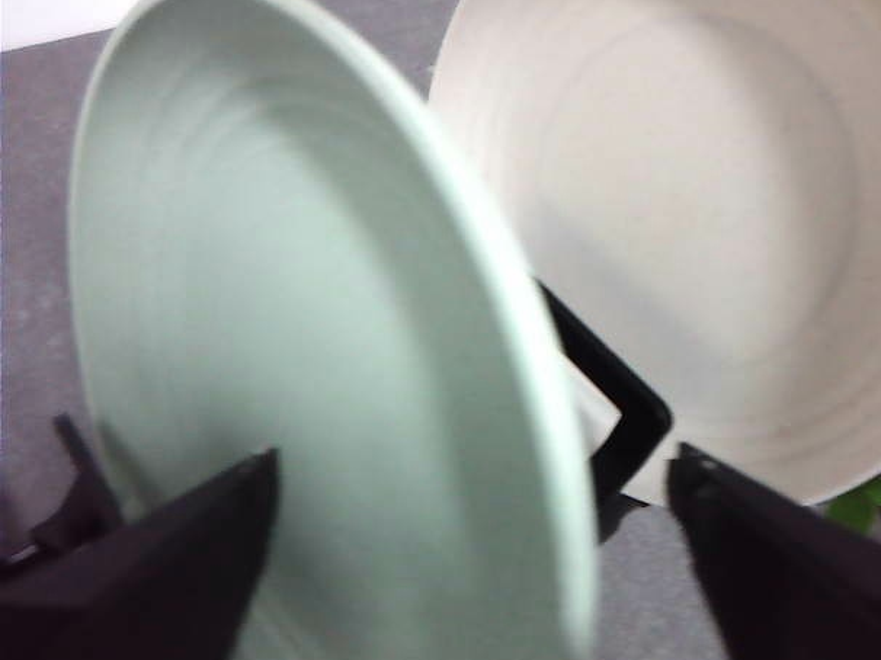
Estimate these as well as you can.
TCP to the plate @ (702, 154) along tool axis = 12 cm
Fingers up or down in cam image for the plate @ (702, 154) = up
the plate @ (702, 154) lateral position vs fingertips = right: 8 cm
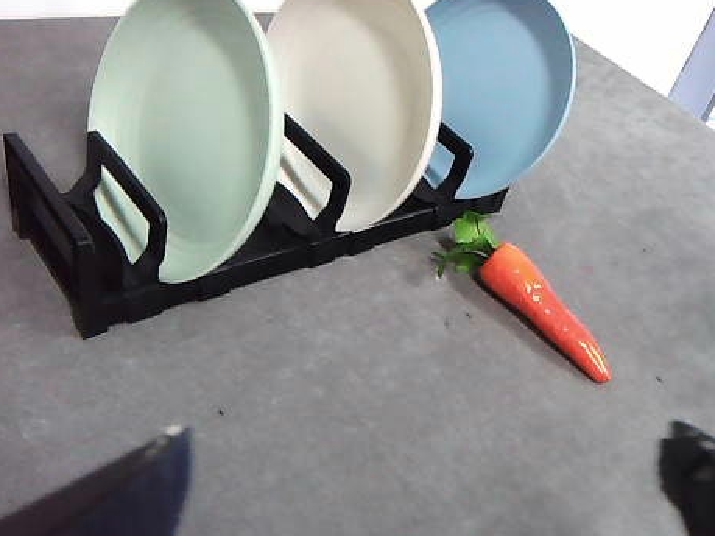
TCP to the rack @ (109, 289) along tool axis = 32 cm
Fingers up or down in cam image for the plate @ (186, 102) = up
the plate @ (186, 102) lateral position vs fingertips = left: 17 cm
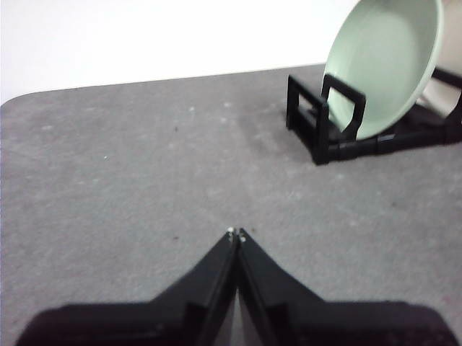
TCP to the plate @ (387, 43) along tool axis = 35 cm
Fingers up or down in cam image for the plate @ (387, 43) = up
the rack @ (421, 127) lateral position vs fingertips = right: 25 cm
